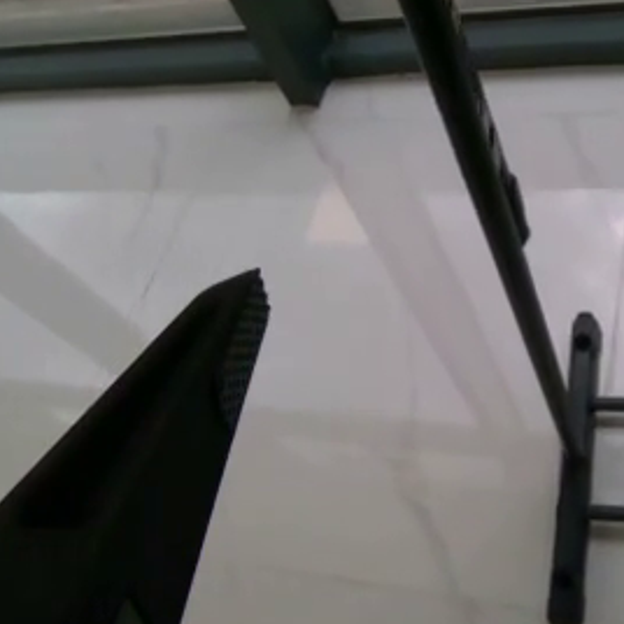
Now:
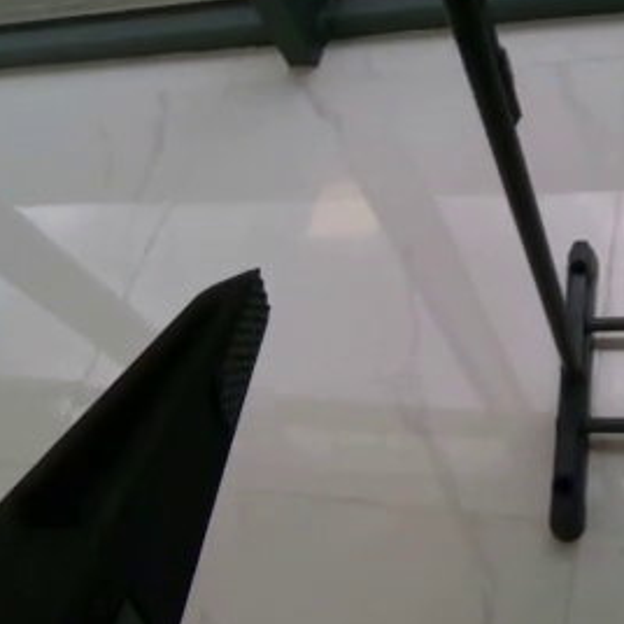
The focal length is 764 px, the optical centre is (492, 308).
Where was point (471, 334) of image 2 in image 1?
[472, 403]
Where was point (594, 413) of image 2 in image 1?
[596, 499]
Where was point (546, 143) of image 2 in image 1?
[551, 201]
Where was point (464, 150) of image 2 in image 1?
[468, 203]
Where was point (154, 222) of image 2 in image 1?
[152, 266]
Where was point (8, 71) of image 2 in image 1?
[4, 94]
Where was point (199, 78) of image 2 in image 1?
[199, 111]
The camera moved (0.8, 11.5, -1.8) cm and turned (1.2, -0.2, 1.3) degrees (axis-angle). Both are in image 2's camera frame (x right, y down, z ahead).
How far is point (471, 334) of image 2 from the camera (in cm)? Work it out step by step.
In image 1: (472, 403)
Lens distortion: small
Corrected for the turn = (472, 403) rotated by (-1.2, 0.2, -1.3) degrees = (477, 420)
Disparity in y = 420 - 334 = 86 px
Pixels from centre = 420 - 308 = 112 px
Depth = (focal length * move down - pixels from centre * move ahead) / disparity = (764 * 11.5 - 112 * (-1.8)) / 86 = (8786 - (-201.6)) / 86 = 8987.6 / 86 = 104.5 cm
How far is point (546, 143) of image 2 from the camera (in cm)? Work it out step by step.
In image 1: (551, 201)
Lens distortion: small
Corrected for the turn = (551, 201) rotated by (-1.2, 0.2, -1.3) degrees = (551, 216)
Disparity in y = 216 - 143 = 73 px
Pixels from centre = 216 - 308 = -92 px
Depth = (focal length * move down - pixels from centre * move ahead) / disparity = (764 * 11.5 - (-92) * (-1.8)) / 73 = (8786 - 165.6) / 73 = 8620.4 / 73 = 118.1 cm
